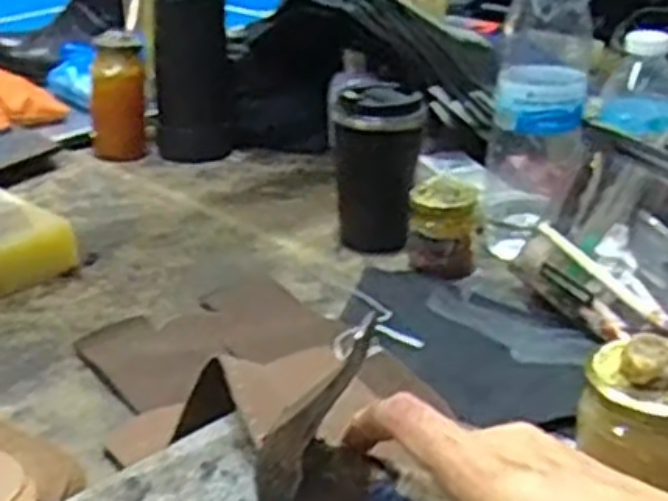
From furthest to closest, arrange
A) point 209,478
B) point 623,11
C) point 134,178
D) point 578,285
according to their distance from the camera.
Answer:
1. point 623,11
2. point 134,178
3. point 578,285
4. point 209,478

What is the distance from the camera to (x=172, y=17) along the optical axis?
1083mm

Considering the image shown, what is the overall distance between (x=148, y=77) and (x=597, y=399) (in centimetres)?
76.8

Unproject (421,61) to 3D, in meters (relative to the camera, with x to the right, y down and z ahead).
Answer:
(0.097, -0.211, 1.040)

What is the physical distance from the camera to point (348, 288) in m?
0.81

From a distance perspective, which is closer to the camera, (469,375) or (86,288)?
(469,375)

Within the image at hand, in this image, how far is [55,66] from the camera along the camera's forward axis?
1280mm

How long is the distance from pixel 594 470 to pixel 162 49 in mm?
892

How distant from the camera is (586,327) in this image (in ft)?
2.37

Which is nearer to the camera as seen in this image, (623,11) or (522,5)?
(522,5)

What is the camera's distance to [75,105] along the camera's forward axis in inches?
48.33

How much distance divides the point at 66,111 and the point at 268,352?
611 millimetres

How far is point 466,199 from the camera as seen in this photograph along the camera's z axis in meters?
0.84

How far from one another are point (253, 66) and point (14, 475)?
2.281ft

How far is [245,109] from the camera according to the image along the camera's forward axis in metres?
1.16

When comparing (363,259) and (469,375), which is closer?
(469,375)

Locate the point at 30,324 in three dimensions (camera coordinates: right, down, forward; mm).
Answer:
(-253, 62, 763)

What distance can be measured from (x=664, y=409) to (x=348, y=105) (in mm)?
418

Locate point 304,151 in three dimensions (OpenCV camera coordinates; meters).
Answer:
(-0.038, -0.125, 1.176)

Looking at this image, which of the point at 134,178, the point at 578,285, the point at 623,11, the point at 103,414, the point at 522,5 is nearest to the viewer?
the point at 103,414

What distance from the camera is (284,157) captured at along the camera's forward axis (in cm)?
114.6

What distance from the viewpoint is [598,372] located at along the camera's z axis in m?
0.54

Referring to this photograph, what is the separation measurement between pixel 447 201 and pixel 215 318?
9.01 inches
